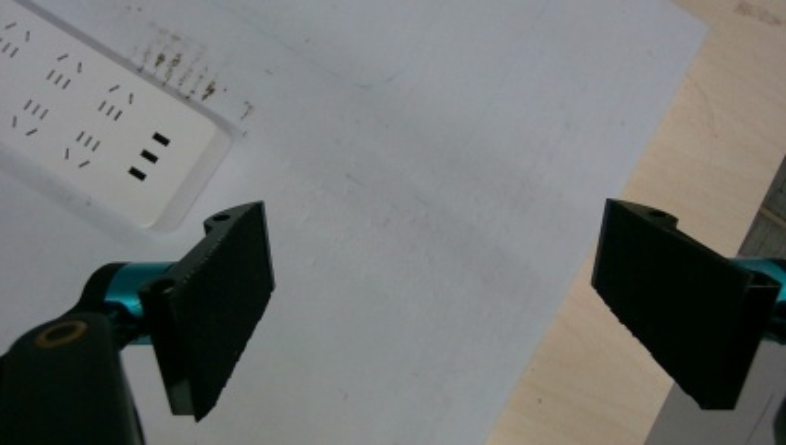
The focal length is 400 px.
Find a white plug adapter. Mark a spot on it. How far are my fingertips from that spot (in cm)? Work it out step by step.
Where the fingertips would meet: pixel (424, 245), depth ≈ 11.2 cm
White plug adapter: pixel (91, 123), depth ≈ 27.1 cm
Forward = object depth - fingertip depth = 27.1 - 11.2 = 15.9 cm
Right of the fingertips ≈ -21.3 cm
Down from the fingertips ≈ -7.4 cm
Distance = √(forward² + right² + down²) = √(15.9² + (-21.3)² + (-7.4)²) = 27.6 cm
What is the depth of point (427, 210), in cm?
30.3
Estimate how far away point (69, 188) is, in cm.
29.4
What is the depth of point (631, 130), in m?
0.316
